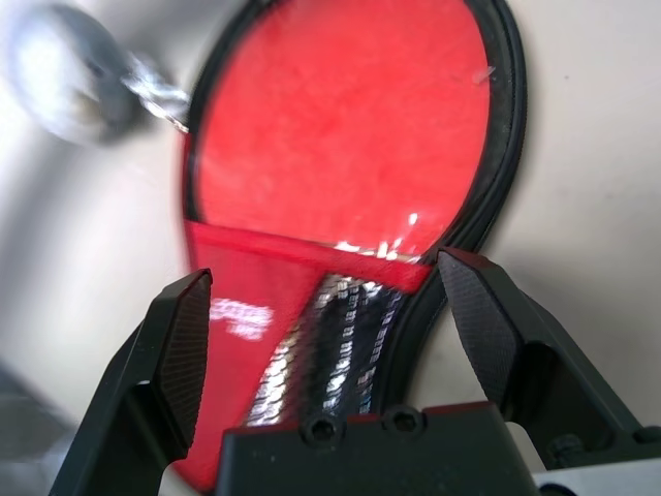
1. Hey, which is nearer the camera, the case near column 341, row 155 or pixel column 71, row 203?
It's the case near column 341, row 155.
